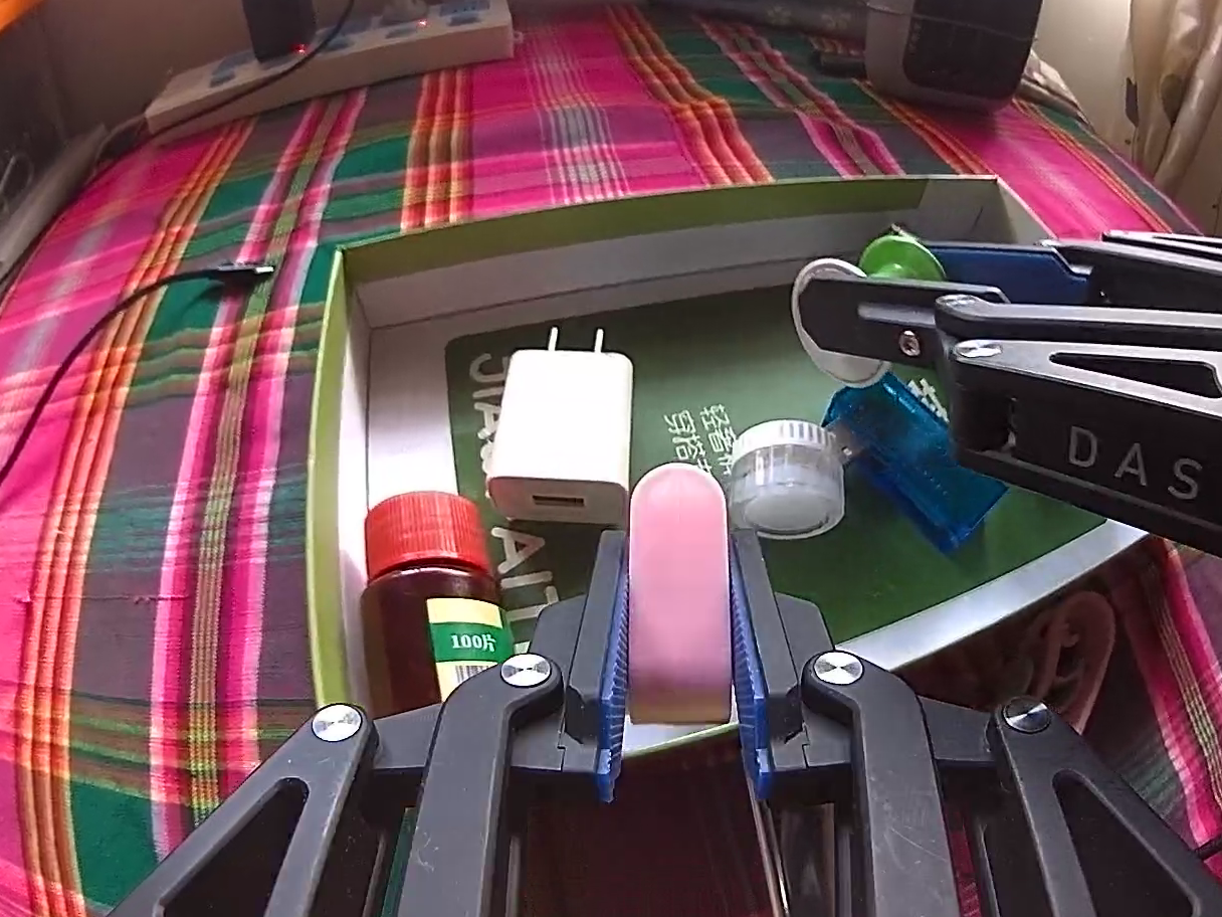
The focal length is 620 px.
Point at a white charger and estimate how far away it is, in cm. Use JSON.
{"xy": [559, 462], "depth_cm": 13.7}
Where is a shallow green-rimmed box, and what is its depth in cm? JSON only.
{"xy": [408, 299], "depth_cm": 18.0}
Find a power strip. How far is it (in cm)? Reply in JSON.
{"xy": [380, 48], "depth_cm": 30.1}
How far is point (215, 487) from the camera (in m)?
0.146
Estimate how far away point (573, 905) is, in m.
0.094
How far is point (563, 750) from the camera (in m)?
0.069
